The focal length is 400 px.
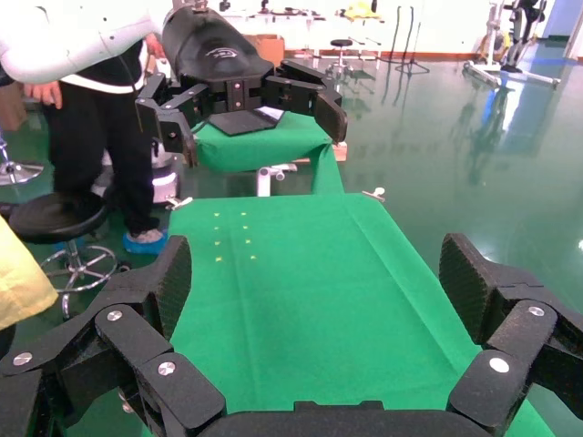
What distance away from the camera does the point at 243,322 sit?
705 millimetres

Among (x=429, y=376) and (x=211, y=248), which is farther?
(x=211, y=248)

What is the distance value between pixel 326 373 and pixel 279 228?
0.413 m

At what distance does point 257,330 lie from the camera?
2.269 feet

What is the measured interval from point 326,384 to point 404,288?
0.903 ft

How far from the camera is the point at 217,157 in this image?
60.08 inches

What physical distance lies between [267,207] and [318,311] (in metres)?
0.391

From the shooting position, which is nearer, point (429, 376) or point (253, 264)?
point (429, 376)

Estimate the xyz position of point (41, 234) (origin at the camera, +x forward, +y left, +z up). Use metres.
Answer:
(1.117, 0.709, -0.045)

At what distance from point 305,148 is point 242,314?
96.3cm

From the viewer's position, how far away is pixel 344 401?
575mm

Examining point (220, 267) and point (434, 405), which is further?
point (220, 267)

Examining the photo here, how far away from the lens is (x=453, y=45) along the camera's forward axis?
4.565 meters

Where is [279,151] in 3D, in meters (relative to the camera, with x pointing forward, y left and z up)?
(1.556, 0.048, 0.261)

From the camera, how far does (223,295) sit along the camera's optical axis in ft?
2.510

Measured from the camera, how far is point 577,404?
0.096 meters

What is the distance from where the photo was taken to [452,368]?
624mm

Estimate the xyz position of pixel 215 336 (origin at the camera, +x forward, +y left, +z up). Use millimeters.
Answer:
(677, 130, -202)

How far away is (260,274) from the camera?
81.9cm

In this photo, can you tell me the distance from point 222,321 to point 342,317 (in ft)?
0.710

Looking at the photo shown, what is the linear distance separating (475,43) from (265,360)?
5.022 meters
